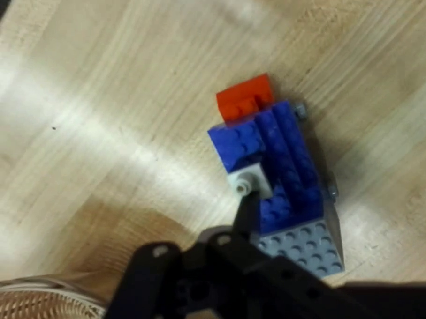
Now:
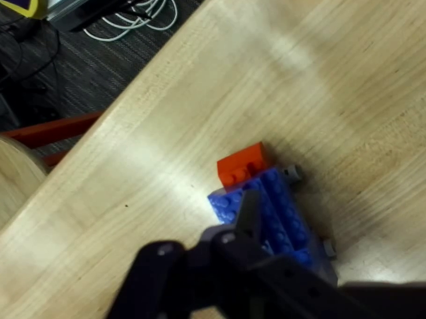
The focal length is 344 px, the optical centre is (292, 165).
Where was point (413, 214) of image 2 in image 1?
[368, 86]
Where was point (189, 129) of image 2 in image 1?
[107, 22]
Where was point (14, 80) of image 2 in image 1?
out of view
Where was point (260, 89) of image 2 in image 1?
out of view
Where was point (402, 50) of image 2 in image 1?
out of view
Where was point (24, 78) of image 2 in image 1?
out of view
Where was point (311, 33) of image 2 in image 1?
out of view
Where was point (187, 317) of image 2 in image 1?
on the gripper
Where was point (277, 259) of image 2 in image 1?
on the gripper
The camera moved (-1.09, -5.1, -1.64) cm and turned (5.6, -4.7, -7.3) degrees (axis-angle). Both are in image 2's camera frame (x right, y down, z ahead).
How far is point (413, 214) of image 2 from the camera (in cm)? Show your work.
In image 1: (368, 86)
Lens distortion: small
Without the rotation = (368, 86) rotated by (-5.6, 4.7, 7.3) degrees = (404, 131)
Shift in y = 131 - 214 = -83 px
Pixels from centre = 131 - 165 = -34 px
Depth = (focal length · move down - pixels from centre · move ahead) / shift = (344 · (-5.1) - (-34) · (-1.64)) / (-83) = (-1754.4 - 55.76) / (-83) = -1810.16 / (-83) = 21.8 cm
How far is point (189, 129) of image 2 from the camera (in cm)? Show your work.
In image 1: (107, 22)
Lens distortion: small
Without the rotation = (107, 22) rotated by (-5.6, 4.7, 7.3) degrees = (164, 46)
Shift in y = 46 - 129 = -83 px
Pixels from centre = 46 - 165 = -119 px
Depth = (focal length · move down - pixels from centre · move ahead) / shift = (344 · (-5.1) - (-119) · (-1.64)) / (-83) = (-1754.4 - 195.16) / (-83) = -1949.56 / (-83) = 23.5 cm
